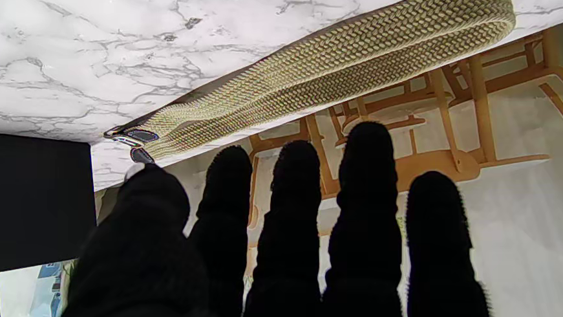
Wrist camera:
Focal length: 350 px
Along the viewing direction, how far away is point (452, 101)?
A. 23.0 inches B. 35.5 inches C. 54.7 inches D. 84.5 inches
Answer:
A
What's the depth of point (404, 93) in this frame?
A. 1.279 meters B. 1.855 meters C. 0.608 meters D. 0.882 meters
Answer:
C
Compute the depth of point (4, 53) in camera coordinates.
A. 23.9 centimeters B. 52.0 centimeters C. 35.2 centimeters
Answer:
A
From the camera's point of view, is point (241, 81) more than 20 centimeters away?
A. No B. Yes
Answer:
B
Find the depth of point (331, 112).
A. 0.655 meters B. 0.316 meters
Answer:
A
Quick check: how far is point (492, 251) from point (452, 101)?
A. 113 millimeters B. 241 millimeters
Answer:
B
